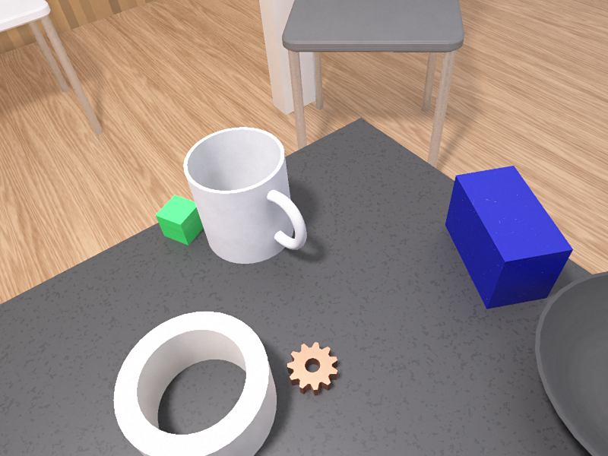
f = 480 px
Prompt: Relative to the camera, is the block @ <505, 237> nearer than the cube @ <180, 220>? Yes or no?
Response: Yes.

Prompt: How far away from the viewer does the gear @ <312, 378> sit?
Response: It's about 14.3 inches away.

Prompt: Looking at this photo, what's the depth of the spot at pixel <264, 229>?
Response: The camera is 16.8 inches from the spot at pixel <264, 229>.

